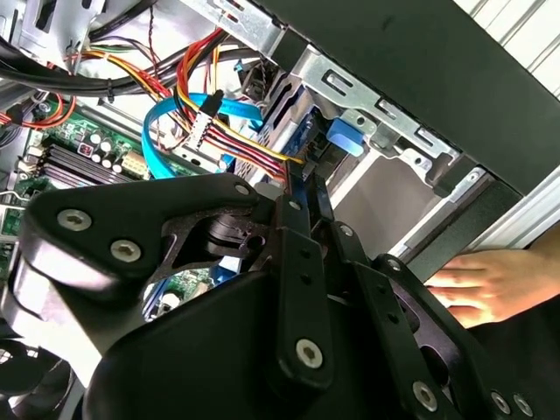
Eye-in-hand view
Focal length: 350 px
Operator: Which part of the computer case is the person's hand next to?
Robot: The hand is next to the dark outer edge of the case, on the right side of the photo.
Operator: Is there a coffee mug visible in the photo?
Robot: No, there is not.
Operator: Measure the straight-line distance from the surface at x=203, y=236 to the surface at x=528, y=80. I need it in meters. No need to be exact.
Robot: Around 0.13 m.
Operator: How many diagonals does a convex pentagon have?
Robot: Five diagonals.
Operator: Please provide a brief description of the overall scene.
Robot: A black robotic gripper reaches into an open computer case containing a green circuit board, colored wires and a bright blue cable. Metal brackets and a dark panel run across the upper right, and a person's hand is visible at the right.
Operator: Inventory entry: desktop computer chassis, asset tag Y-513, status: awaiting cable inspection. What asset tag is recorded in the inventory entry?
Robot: Y-513
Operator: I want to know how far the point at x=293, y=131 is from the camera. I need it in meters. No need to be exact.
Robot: Around 0.16 m.
